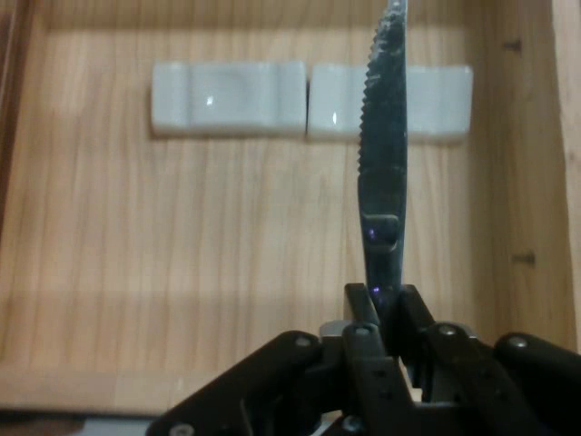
In the real scene, the surface at <246, 175> and the surface at <162, 327> are separated by 12 cm, point to point.
In the real scene, the surface at <414, 268> and the surface at <262, 361> are separated by 25 cm, point to point.
In the real scene, the surface at <205, 105> and the surface at <263, 222> are separated by 9 cm, point to point.
The surface at <205, 105> has a depth from the camera of 38 cm.
